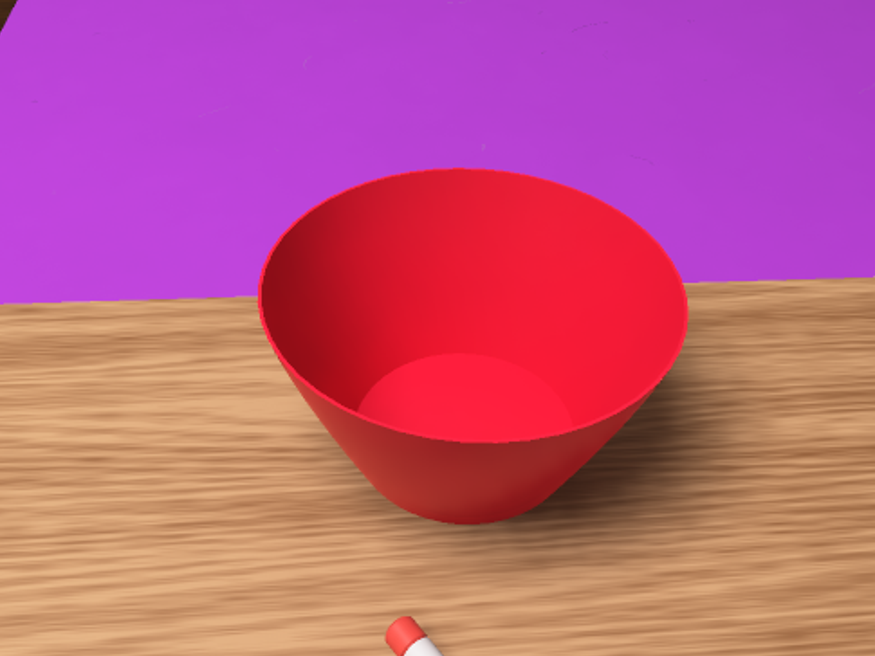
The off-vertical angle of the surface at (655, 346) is 20°.
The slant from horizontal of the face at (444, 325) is 66°.
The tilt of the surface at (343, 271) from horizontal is 69°.
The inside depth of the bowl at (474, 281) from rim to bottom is 6.3 cm.
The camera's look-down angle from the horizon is 42°.
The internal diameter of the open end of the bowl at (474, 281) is 12.4 cm.
